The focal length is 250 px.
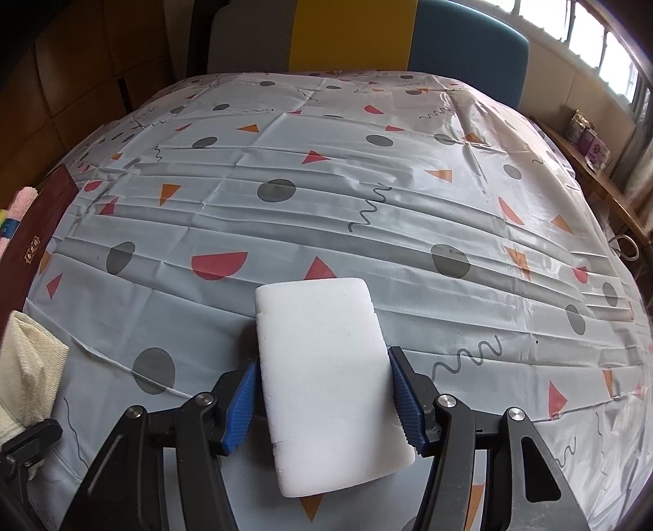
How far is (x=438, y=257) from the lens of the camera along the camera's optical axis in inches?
6.20

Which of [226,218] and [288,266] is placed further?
[226,218]

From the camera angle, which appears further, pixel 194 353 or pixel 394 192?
pixel 394 192

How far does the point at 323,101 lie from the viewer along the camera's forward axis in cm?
34.2

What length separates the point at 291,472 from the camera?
0.075 meters

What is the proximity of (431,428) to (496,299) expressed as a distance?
11.9 cm

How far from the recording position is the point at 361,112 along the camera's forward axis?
0.995 ft

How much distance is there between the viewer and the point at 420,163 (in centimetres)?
22.1

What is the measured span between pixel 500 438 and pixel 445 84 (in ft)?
1.875

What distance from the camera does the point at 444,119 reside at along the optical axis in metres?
0.284

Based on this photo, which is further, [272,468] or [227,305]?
[227,305]

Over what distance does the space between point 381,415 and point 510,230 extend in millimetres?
198

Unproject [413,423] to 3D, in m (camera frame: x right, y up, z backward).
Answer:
(0.030, -0.047, -0.073)

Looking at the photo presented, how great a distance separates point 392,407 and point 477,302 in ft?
0.307

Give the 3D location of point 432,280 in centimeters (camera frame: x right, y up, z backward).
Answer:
(6.8, 0.3, -14.8)

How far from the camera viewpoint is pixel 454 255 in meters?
0.160

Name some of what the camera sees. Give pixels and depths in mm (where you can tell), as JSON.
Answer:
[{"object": "mesh roll", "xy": [28, 368]}, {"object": "sheet", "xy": [367, 196], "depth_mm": 186}, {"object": "white sponge", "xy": [327, 375], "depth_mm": 97}, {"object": "box", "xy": [36, 229]}]

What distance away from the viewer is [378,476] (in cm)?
7.8
